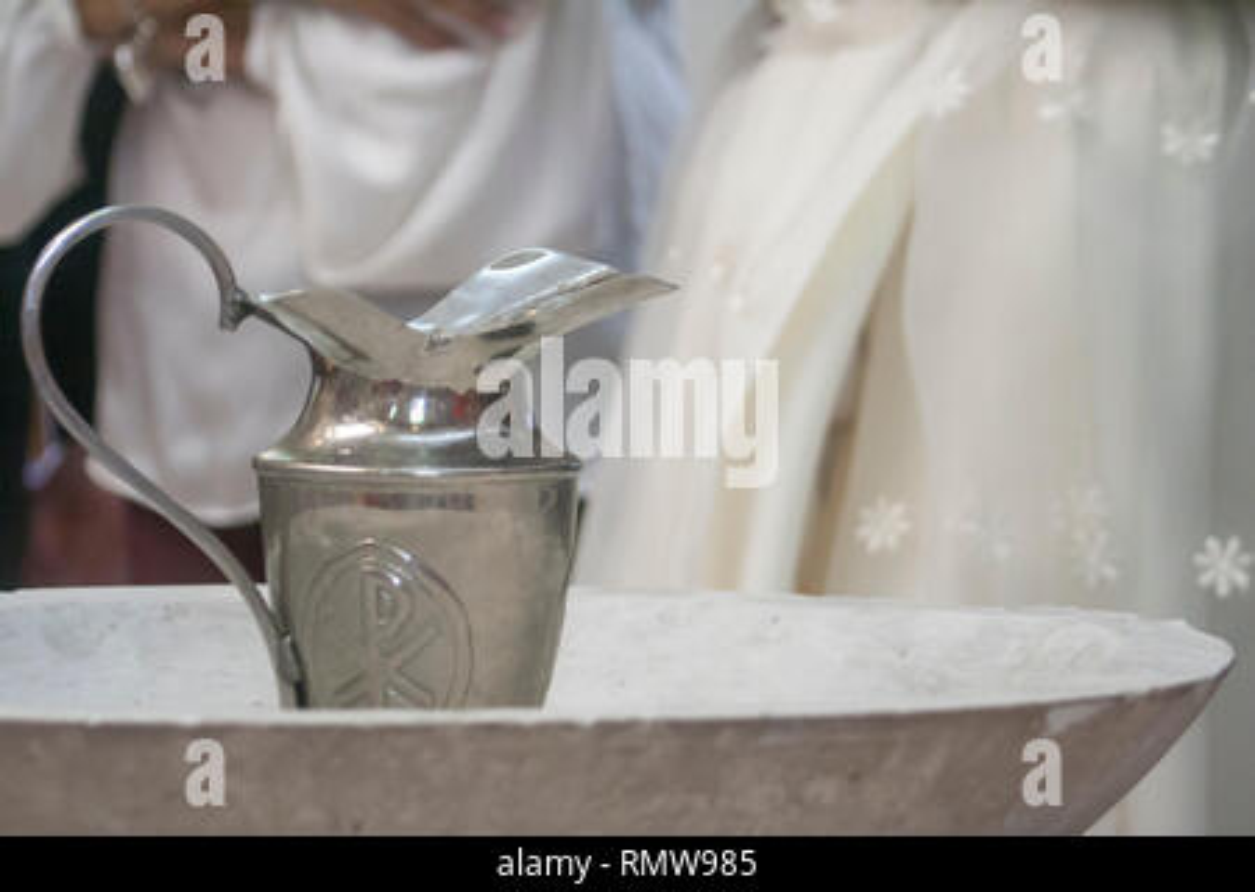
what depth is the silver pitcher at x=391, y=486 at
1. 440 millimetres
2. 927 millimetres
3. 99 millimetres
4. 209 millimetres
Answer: 2
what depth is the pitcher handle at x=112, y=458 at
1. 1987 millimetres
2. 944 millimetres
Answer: 2
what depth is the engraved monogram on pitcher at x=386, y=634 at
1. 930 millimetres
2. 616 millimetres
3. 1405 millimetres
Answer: 1
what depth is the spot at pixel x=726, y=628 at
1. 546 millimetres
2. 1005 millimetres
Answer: 2
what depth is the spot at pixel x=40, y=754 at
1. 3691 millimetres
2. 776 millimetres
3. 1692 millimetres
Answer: 2
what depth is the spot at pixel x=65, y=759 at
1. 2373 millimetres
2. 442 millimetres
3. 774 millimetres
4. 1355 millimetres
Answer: 3
